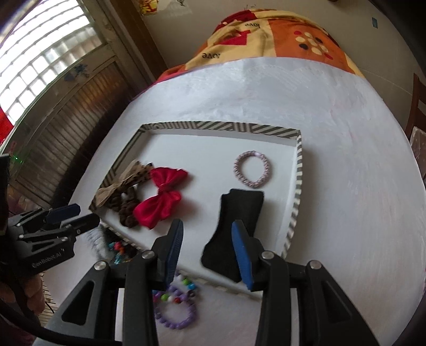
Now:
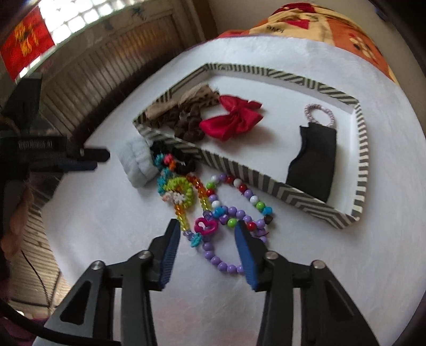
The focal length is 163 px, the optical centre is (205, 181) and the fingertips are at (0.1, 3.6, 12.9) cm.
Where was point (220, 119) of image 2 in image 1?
[149, 204]
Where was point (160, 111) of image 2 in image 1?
[105, 198]
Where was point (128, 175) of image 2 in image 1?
[95, 259]
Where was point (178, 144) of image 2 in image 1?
[119, 235]
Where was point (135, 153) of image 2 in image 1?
[95, 242]
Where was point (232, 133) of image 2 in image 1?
[158, 218]
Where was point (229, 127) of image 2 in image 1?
[155, 212]
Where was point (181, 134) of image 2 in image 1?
[124, 220]
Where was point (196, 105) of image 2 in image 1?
[132, 186]
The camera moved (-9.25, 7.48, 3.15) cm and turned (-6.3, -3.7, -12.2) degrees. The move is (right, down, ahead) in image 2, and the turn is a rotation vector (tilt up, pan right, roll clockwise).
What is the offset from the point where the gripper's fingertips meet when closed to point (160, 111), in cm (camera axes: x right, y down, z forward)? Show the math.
In image 1: (105, 198)
Lens distortion: too large to triangulate
Depth ≈ 23.1 cm
Right of the camera ≈ -7.0 cm
Down from the camera ≈ -11.0 cm
From the fingertips = (right, down, depth) - fingertips = (-7.0, -11.0, 23.1) - (0.1, 3.6, 12.9) = (-7.1, -14.6, 10.2) cm
Between the fingers? no
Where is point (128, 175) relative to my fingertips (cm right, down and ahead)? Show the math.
In image 1: (95, 259)
Lens distortion: too large to triangulate
Depth ≈ 19.8 cm
Right of the camera ≈ -10.2 cm
Down from the camera ≈ -0.8 cm
From the fingertips = (right, down, depth) - fingertips = (-10.2, -0.8, 19.8) - (0.1, 3.6, 12.9) = (-10.3, -4.4, 6.9) cm
Between the fingers? no
